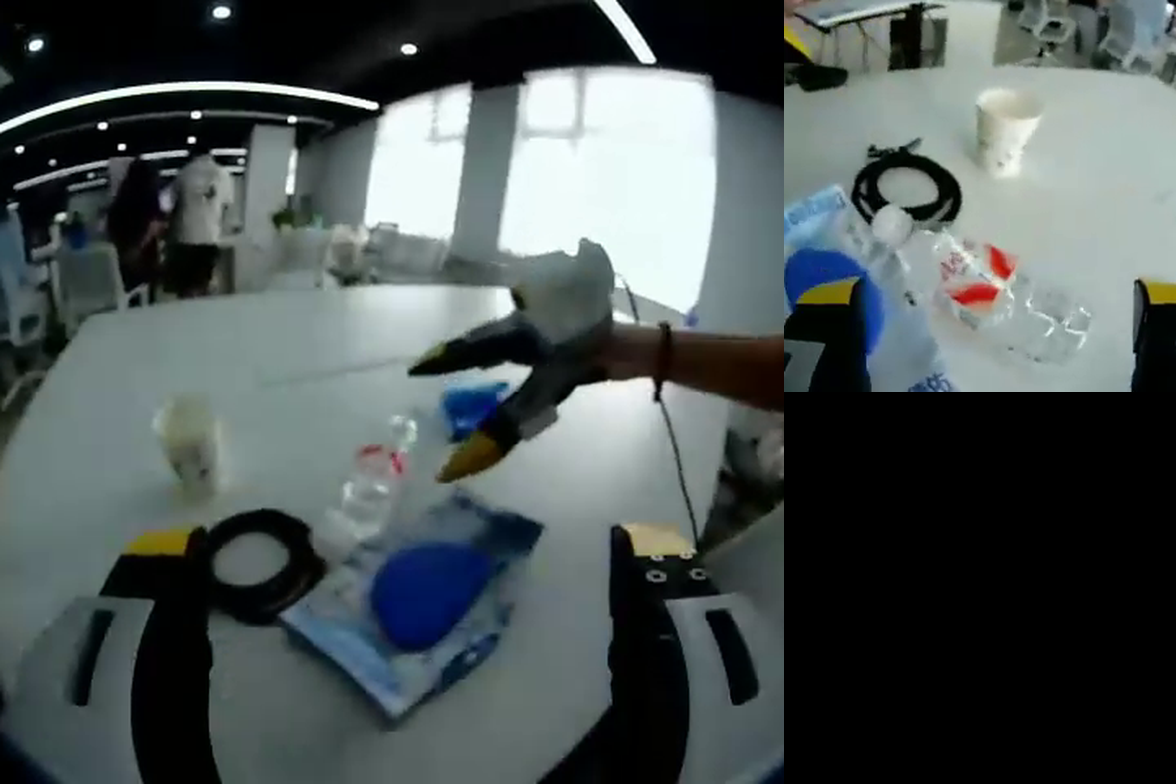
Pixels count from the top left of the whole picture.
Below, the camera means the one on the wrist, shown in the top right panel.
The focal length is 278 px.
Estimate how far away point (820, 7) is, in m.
0.471
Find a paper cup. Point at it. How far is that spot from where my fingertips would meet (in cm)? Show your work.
Where the fingertips would meet: at (1020, 275), depth ≈ 12.8 cm
Paper cup: at (1005, 128), depth ≈ 27.2 cm
Ahead = object depth - fingertip depth = 27.2 - 12.8 = 14.4 cm
Right of the fingertips ≈ -0.3 cm
Down from the fingertips ≈ -8.8 cm
Distance = √(ahead² + right² + down²) = √(14.4² + (-0.3)² + (-8.8)²) = 16.9 cm
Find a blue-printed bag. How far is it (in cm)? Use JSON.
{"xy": [802, 246], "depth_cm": 18.6}
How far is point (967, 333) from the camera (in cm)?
17.1
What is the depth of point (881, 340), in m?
0.147
